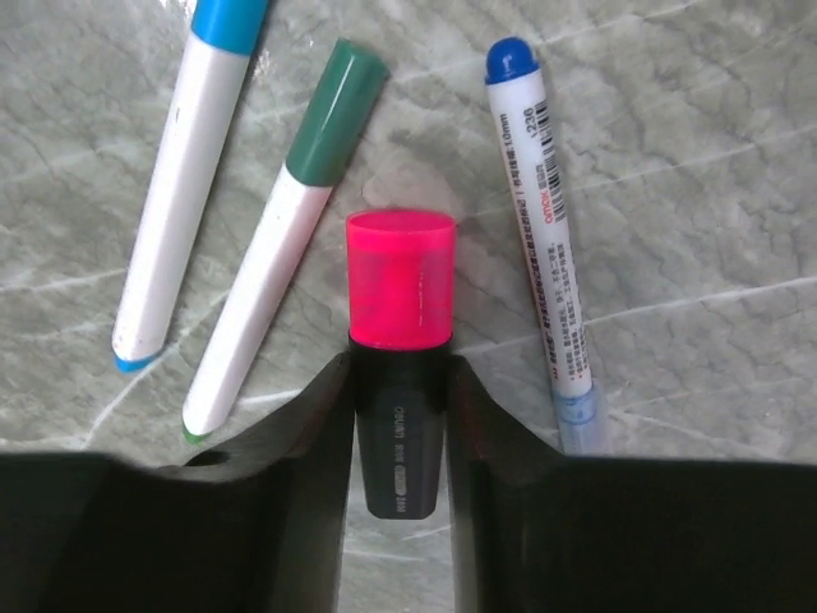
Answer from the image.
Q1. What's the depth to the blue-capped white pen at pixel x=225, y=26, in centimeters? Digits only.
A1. 9.9

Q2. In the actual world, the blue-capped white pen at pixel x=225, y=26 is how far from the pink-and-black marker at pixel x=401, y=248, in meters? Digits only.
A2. 0.057

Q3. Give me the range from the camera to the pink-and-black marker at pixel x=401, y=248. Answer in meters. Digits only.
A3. 0.112

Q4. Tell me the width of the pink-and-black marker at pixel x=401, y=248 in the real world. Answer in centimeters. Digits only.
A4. 2.5

